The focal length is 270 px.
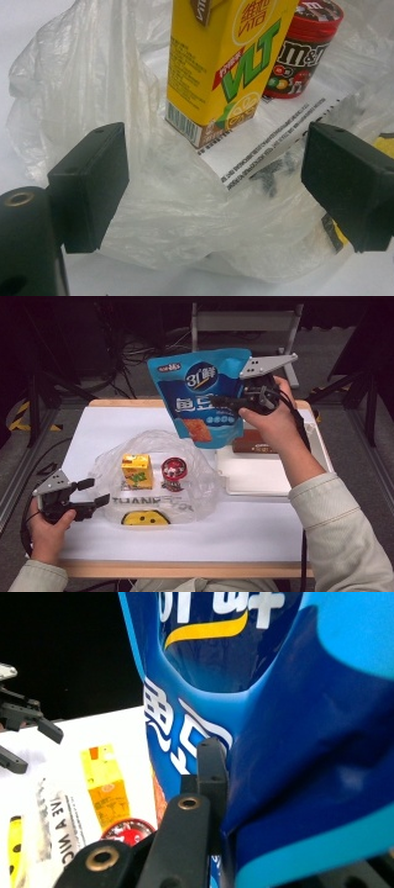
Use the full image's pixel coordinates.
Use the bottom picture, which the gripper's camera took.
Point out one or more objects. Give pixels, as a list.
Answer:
- blue snack bag [322, 734]

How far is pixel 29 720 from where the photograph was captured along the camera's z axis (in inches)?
14.97

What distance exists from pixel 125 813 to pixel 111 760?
78 mm

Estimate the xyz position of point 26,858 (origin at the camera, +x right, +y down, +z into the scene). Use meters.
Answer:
(-0.183, 0.126, 0.286)

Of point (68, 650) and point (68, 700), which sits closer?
point (68, 650)

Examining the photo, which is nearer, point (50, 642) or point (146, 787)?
point (146, 787)

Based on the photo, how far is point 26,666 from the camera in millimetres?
1128

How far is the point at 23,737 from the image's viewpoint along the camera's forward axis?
1.610 feet

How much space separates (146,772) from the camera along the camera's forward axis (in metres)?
0.44

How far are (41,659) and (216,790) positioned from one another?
1.28 metres

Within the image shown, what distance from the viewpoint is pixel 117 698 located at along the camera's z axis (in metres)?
1.35

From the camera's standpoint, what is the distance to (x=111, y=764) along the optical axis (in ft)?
1.05

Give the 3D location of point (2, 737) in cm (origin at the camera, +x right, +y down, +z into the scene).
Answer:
(-35.2, -0.5, 48.6)

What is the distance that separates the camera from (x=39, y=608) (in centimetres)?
99.8

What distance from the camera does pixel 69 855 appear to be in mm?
343

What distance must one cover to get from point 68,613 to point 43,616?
0.297 ft

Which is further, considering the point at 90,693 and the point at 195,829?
the point at 90,693

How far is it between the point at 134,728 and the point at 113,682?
0.83 meters
